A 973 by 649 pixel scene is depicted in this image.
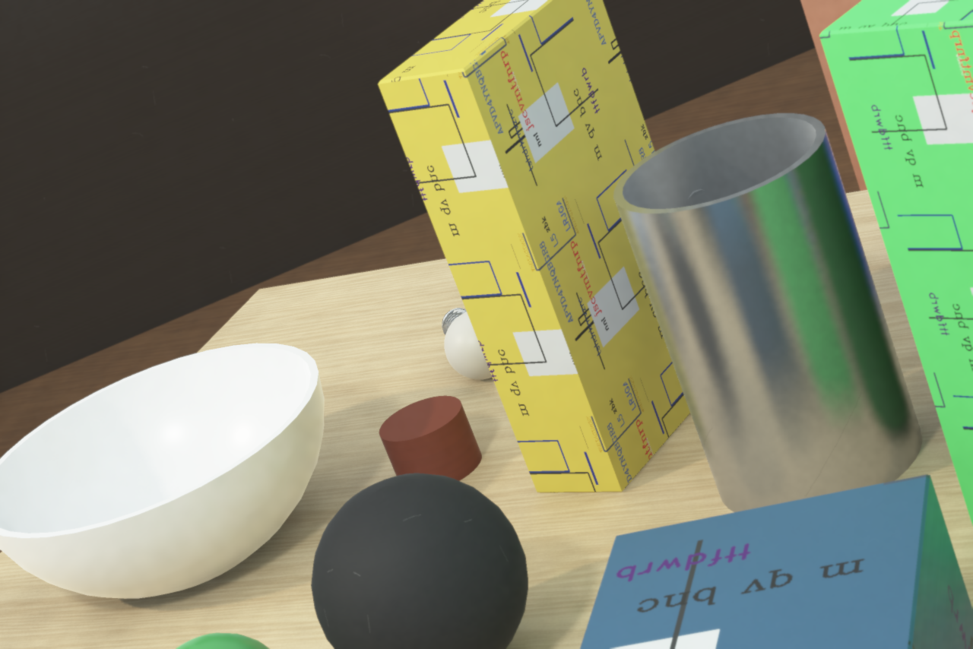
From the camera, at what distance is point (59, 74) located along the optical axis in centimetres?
392.9

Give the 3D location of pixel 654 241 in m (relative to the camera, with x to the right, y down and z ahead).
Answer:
(0.052, -0.026, 0.733)

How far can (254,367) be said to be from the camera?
0.925 m

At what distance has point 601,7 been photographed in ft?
2.697

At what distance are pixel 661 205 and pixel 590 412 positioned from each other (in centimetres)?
7.8

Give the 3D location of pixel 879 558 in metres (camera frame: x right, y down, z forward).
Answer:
(0.098, 0.058, 0.598)

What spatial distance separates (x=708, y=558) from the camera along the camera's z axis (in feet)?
2.059

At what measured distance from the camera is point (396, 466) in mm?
874

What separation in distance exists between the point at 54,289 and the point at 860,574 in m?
3.542

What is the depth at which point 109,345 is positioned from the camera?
160.95 inches

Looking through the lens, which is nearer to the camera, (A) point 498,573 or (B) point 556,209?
(A) point 498,573

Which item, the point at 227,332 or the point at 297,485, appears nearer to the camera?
the point at 297,485

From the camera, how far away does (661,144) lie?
13.259ft

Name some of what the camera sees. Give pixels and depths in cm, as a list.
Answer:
- bowl [159,460]: 93.7 cm
- box [543,229]: 78.9 cm

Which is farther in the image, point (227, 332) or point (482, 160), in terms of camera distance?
point (227, 332)

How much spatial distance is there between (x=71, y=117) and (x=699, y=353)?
10.878 ft

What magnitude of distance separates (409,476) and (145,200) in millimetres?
3350

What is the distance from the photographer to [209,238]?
13.356ft
